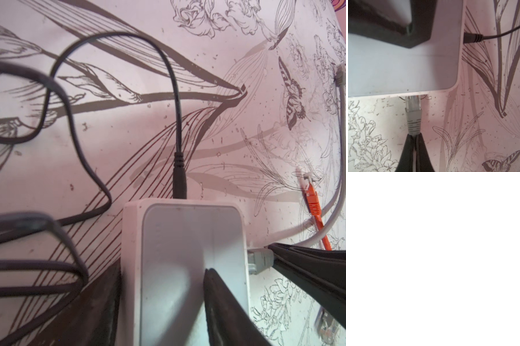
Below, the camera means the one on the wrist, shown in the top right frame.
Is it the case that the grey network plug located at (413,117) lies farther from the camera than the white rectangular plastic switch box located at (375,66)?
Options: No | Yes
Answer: Yes
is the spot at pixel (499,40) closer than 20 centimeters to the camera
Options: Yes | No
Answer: Yes
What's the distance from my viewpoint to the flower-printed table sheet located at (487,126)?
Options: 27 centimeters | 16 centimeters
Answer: 16 centimeters
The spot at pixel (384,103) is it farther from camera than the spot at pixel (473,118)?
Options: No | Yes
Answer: No
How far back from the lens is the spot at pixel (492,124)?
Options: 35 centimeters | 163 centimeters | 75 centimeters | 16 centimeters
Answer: 16 centimeters
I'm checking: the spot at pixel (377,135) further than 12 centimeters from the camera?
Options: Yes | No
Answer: No
